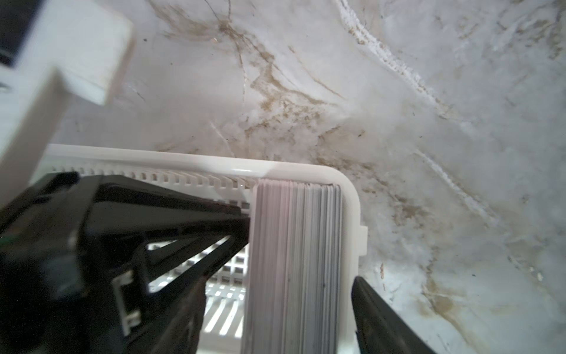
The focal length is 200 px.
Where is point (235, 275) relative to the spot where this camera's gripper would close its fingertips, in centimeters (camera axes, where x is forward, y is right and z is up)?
(5.1, -3.3, -1.8)

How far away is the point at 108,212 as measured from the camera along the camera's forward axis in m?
0.080

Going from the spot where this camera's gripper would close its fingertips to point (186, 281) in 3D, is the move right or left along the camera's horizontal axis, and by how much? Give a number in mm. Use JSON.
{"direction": "left", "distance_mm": 52}

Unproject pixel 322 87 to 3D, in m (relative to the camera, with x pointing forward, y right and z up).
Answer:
(0.156, 0.035, 0.065)

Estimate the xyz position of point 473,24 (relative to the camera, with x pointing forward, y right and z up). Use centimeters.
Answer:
(14.8, 14.6, 10.6)

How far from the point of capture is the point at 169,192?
0.114m

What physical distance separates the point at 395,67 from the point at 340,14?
0.060 metres

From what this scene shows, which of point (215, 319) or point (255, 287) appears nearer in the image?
point (255, 287)

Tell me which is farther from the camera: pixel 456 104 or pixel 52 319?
pixel 456 104

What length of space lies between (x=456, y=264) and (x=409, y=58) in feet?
0.465

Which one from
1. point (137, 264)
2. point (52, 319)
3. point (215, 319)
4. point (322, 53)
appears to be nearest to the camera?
point (52, 319)

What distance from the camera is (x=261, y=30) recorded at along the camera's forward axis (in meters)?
0.165

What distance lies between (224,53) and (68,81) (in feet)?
0.405

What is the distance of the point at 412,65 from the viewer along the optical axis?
0.150 meters

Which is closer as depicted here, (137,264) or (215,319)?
(137,264)

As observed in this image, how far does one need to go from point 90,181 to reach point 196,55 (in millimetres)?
124

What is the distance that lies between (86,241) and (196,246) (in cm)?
6.8

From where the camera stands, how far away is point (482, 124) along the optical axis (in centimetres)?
14.1

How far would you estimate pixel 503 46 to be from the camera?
144 millimetres

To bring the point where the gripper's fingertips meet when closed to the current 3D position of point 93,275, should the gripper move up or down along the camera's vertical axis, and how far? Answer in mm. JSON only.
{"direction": "up", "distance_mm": 18}

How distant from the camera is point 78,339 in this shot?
0.235 feet

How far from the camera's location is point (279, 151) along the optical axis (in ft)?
0.507

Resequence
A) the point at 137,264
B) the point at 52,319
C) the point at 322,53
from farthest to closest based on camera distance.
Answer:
the point at 322,53
the point at 137,264
the point at 52,319

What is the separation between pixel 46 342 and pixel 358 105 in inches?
7.39

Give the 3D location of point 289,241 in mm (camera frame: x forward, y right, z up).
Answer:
(92, 5, -28)

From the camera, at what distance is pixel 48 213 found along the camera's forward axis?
7.2cm

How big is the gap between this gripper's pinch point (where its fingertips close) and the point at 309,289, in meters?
0.015
